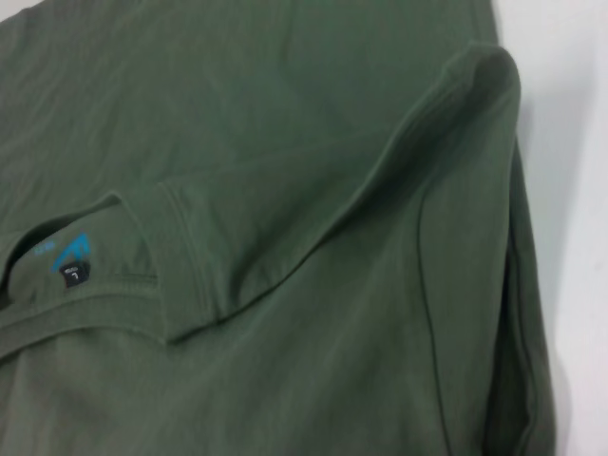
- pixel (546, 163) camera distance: 0.235 metres
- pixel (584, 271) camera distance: 0.212 metres
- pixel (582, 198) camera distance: 0.224 metres
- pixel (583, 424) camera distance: 0.193 metres
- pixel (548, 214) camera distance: 0.226 metres
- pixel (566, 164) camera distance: 0.232 metres
